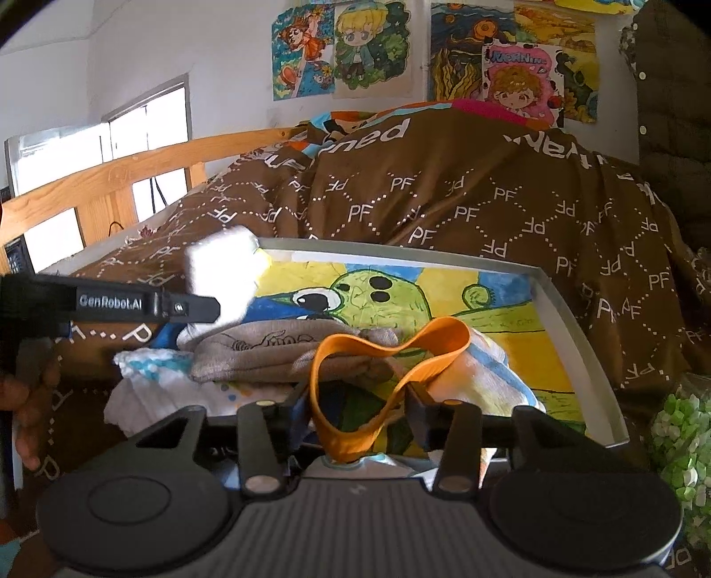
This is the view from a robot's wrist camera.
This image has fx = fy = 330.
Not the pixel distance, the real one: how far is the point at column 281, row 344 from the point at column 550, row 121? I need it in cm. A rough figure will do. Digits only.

99

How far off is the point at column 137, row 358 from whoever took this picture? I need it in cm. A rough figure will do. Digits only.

18

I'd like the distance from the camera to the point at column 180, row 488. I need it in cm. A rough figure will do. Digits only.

5

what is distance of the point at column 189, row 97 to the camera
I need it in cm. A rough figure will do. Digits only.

113

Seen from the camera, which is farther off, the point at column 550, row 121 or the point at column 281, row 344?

point at column 550, row 121

